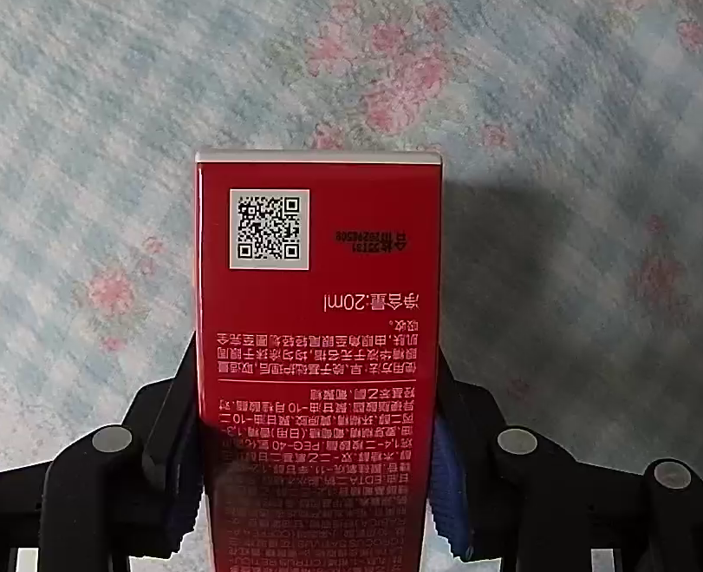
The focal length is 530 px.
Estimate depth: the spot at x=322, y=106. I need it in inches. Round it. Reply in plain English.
In camera coordinates, the spot at x=322, y=106 has a depth of 5 in.
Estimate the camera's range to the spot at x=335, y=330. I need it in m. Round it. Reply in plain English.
The distance between the lens and the spot at x=335, y=330 is 0.08 m.
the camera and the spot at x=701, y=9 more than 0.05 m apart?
yes
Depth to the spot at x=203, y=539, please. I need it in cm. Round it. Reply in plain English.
The depth of the spot at x=203, y=539 is 15 cm.
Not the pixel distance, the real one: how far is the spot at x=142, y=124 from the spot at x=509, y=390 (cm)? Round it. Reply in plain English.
As the crow flies, the spot at x=142, y=124 to the spot at x=509, y=390 is 12 cm.
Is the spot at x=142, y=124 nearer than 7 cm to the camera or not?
no
